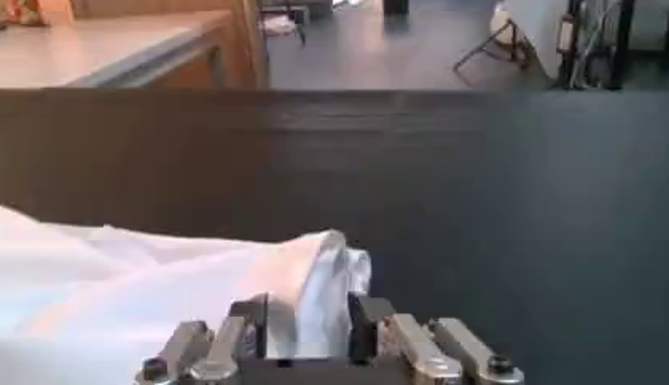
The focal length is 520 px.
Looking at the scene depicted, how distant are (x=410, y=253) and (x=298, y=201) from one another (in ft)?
0.320

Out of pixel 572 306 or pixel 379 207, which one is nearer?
pixel 572 306

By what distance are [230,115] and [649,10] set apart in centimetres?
389.9

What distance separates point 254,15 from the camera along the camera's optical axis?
1026mm

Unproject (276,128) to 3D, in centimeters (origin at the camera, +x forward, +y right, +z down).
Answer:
(49.2, -5.6, -6.2)

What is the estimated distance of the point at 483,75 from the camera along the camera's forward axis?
315.9 cm

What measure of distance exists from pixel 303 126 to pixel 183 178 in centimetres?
12.9

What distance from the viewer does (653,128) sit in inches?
16.61

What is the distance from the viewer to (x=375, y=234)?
32.5cm

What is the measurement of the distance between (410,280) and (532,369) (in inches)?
3.02

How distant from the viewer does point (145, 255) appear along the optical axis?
30.3cm

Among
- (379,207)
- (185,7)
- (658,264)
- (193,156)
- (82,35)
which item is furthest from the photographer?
(185,7)

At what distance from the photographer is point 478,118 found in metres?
0.469

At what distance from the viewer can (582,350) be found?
23.4 cm

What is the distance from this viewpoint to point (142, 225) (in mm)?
356

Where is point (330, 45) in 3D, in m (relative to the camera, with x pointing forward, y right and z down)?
(4.184, -0.041, -1.189)

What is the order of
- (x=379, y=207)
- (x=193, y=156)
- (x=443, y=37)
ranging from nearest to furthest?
(x=379, y=207) < (x=193, y=156) < (x=443, y=37)

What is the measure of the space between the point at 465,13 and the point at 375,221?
4.816m

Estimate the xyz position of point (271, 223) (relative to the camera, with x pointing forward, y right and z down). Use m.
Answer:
(0.345, -0.043, 0.020)

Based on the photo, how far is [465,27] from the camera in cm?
425.9

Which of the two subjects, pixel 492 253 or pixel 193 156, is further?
pixel 193 156

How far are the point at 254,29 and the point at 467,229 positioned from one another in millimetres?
836

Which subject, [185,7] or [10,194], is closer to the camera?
[10,194]
